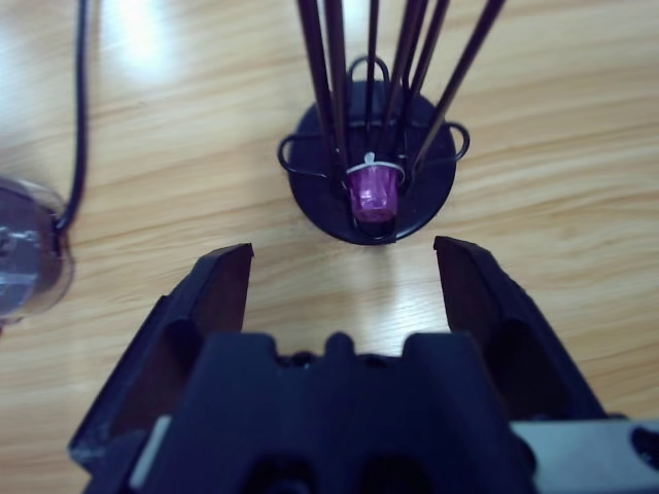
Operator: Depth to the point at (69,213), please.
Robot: Estimated at 0.211 m.
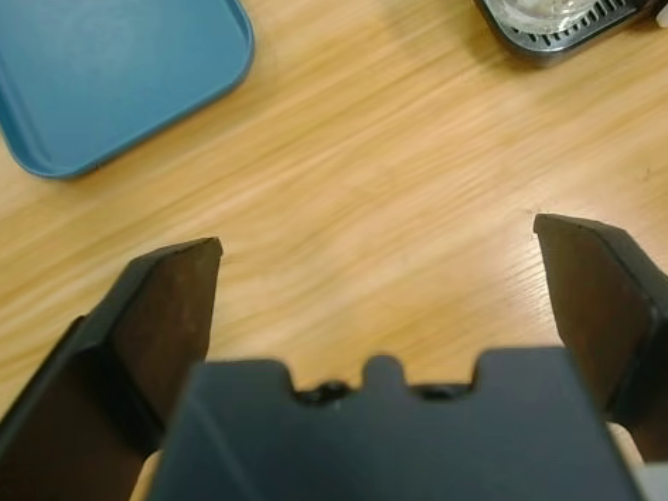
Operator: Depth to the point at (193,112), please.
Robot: Estimated at 0.280 m.
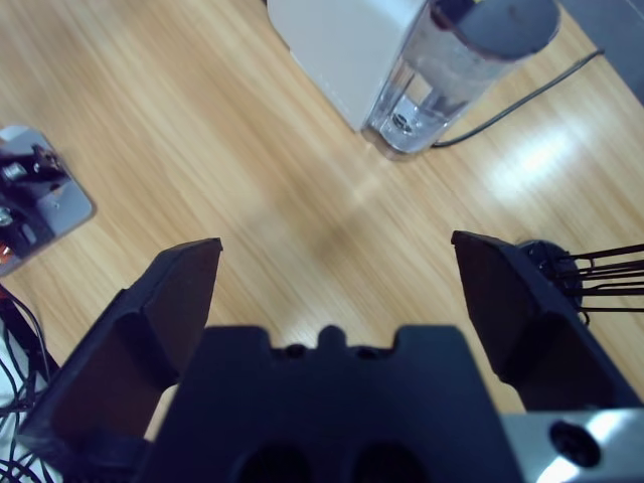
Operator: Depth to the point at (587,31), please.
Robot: Estimated at 1.475 m.
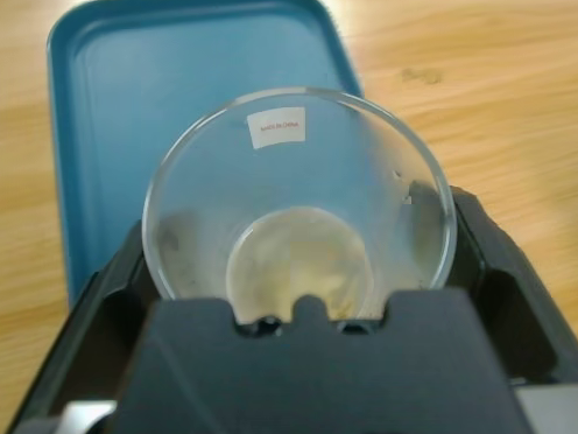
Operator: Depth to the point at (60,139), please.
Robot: Estimated at 0.182 m.
